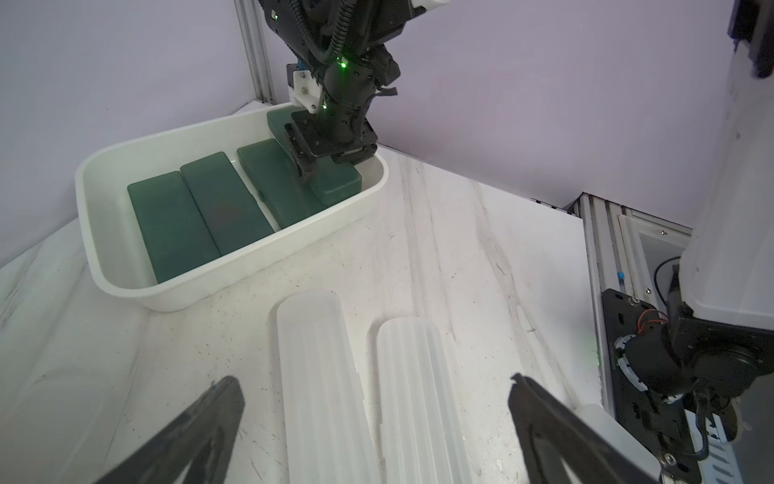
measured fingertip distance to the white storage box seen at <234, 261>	0.258 m
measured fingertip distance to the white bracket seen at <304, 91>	0.377 m
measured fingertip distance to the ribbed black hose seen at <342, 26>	0.265 m
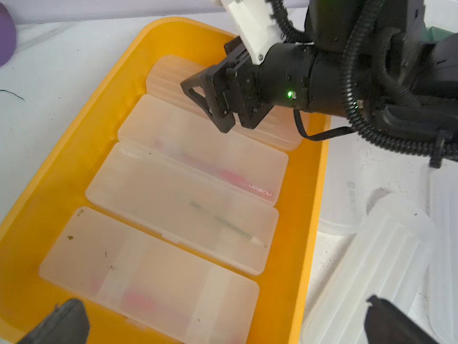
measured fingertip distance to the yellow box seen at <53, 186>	0.232 m
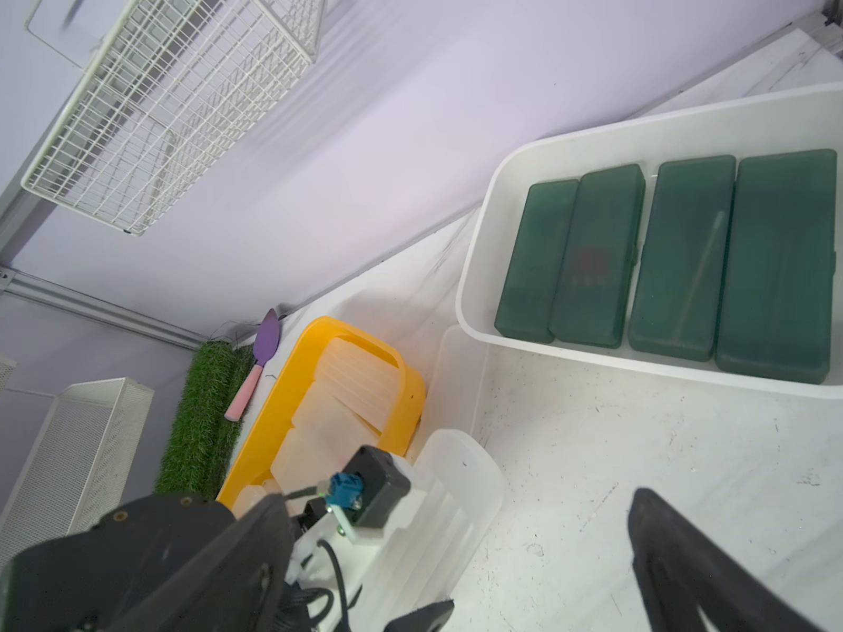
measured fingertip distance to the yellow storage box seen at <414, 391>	0.352 m
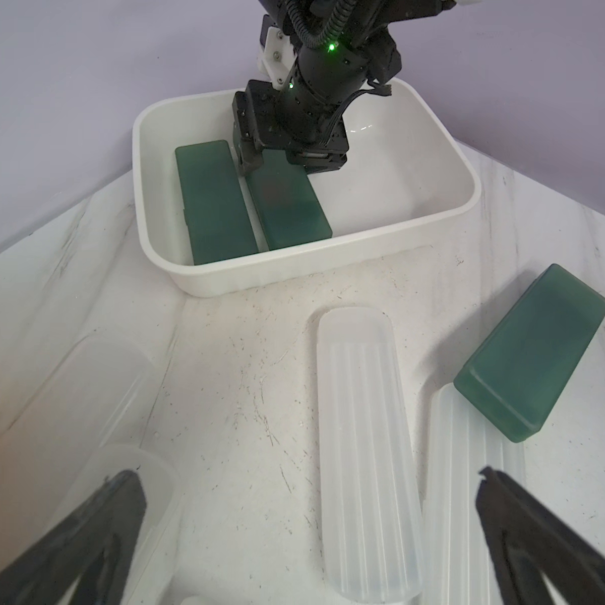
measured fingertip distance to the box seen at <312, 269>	0.278 m
